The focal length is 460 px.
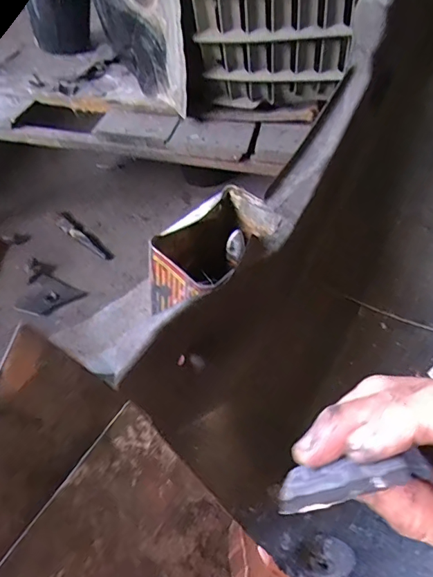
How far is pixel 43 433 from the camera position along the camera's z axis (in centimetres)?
19.8

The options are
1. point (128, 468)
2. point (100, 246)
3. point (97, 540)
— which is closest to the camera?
point (97, 540)

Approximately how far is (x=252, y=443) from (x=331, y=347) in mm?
200

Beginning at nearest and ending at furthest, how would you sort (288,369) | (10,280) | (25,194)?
(288,369)
(10,280)
(25,194)

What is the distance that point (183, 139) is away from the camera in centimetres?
63.4

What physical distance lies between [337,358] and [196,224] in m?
0.289

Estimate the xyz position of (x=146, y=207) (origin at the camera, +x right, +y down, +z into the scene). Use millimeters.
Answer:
(-138, -158, 916)

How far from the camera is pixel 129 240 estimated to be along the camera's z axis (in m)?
0.864

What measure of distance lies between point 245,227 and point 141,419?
0.443 metres

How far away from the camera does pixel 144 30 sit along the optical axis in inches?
24.02

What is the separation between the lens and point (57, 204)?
1023 millimetres

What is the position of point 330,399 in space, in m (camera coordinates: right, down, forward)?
(0.157, 0.154, 0.639)

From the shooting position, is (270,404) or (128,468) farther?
(270,404)

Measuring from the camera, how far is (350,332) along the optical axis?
27.58 inches

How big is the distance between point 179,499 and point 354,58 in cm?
47.5

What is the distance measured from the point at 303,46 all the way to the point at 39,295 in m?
0.532

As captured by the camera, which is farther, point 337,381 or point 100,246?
point 100,246

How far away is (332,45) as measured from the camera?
553 millimetres

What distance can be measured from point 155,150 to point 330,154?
0.248 metres

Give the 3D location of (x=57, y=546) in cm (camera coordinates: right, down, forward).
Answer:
(-5.2, 8.4, 14.9)

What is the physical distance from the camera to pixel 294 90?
24.23 inches

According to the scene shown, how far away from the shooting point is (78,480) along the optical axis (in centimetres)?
16.8

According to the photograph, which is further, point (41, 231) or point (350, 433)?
point (41, 231)
